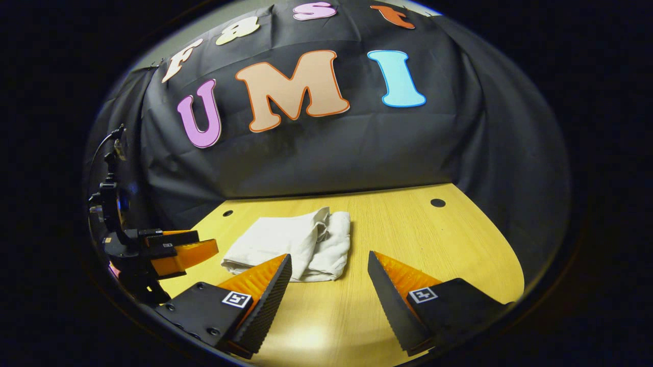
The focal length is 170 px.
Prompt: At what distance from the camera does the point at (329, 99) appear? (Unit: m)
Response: 0.450 m

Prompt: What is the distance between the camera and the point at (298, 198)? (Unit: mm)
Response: 682 mm

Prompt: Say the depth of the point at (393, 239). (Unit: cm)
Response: 38.9 cm

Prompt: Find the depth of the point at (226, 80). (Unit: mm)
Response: 379 mm

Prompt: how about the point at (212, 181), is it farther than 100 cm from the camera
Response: nope

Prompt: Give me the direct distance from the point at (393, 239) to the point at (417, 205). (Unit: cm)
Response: 19.2 cm

